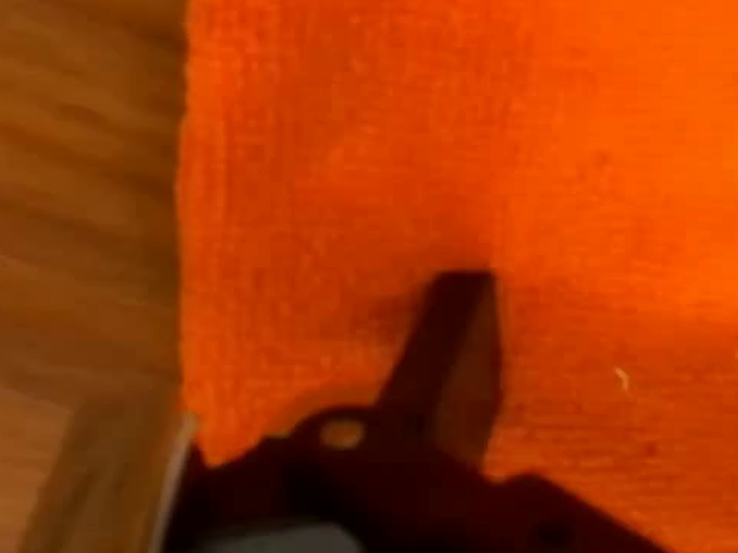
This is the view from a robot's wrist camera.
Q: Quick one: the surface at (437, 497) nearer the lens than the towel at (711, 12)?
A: Yes.
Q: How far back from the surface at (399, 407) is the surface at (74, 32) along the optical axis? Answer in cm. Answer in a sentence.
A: The surface at (74, 32) is farther by 4.0 cm.
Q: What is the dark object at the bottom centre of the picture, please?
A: Probably the gripper's jaw
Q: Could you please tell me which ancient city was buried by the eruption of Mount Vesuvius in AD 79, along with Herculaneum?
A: The Roman city of Pompeii was buried by that eruption.
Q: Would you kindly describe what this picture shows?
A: A blurry close-up shows a dark gripper over an orange cloth lying on a brown wood-grain surface.
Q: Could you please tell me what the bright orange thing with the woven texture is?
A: It is a piece of orange cloth, such as a towel.
